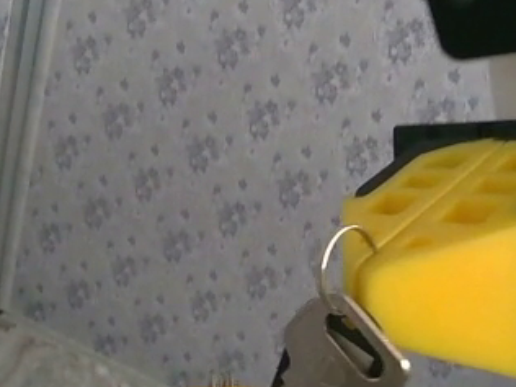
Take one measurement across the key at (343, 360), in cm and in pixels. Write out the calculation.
Physical span ~ 2.5 cm
Edges: (285, 335), (402, 386)
Span in pixels = sqrt((402 - 285)**2 + (386 - 335)**2) = 128 px
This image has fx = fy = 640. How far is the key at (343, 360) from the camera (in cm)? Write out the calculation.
Depth = focal length * physical span / span in pixels = 640 * 2.5 / 128 = 12.5 cm
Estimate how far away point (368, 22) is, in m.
0.656
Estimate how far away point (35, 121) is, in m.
0.825
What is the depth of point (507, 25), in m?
0.169
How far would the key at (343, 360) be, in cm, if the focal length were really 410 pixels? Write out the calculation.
Depth = focal length * physical span / span in pixels = 410 * 2.5 / 128 = 8.0 cm
